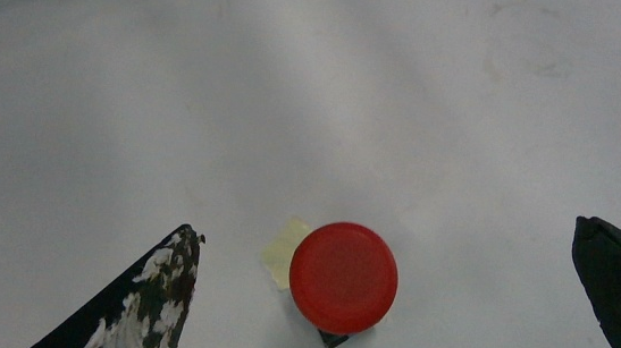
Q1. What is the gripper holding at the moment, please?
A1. Nothing.

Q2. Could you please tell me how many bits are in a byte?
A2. Eight bits.

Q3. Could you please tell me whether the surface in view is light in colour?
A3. Yes, it is.

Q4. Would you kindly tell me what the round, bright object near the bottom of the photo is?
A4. It is a red disc that looks like a button or a cap.

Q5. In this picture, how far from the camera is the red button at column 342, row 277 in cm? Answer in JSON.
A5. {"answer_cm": 15.7}

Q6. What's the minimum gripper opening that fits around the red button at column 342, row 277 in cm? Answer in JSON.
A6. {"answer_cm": 3.7}

